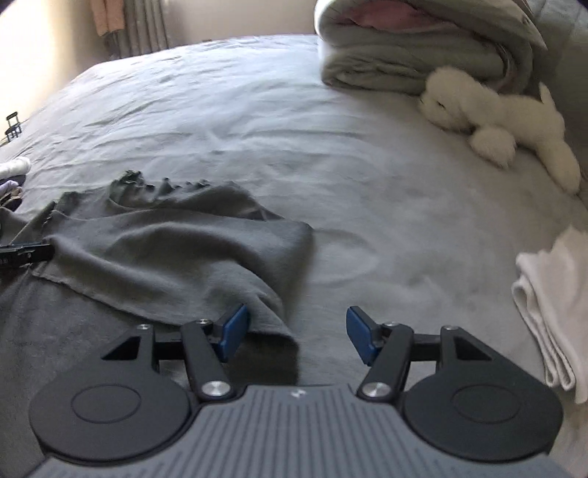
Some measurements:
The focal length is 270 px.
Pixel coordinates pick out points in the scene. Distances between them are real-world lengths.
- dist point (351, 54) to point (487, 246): 438 millimetres
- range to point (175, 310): 160 millimetres
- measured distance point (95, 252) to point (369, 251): 254 millimetres
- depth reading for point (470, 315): 177 millimetres
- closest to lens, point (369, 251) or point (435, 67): Point (369, 251)
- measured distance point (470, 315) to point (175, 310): 215 millimetres
